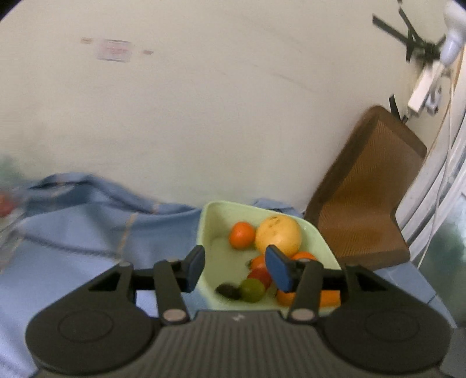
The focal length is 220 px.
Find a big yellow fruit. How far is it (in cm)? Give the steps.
Pixel: (280, 230)
Edge pixels: (256, 232), (301, 237)
Apparent span = √((301 - 256)² + (237 - 232)²) = 45 px
Physical span ≈ 6.2 cm
Distance from the camera = focal length · physical span / apparent span = 220 · 6.2 / 45 = 30.3 cm
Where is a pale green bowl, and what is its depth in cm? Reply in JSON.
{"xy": [225, 263], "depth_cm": 27.8}
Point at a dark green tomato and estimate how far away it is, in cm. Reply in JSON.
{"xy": [251, 288], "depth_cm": 21.6}
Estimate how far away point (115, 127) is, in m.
0.227
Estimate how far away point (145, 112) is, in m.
0.229
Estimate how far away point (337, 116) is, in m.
0.303
